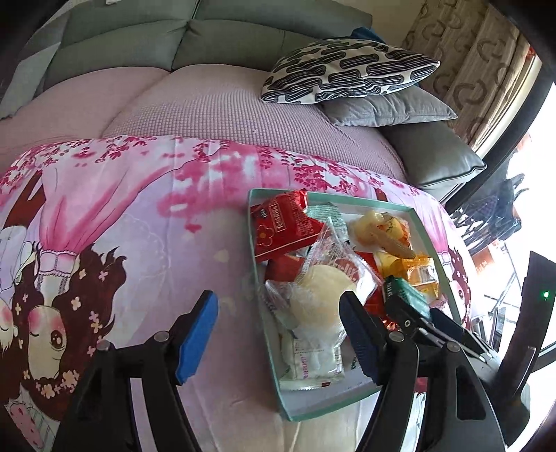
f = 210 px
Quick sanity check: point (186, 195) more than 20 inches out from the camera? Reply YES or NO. NO
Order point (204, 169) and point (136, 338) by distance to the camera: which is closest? point (136, 338)
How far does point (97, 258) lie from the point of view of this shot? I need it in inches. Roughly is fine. 6 inches
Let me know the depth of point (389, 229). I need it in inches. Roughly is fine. 9 inches
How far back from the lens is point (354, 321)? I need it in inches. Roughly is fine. 4 inches
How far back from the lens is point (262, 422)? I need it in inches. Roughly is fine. 5 inches
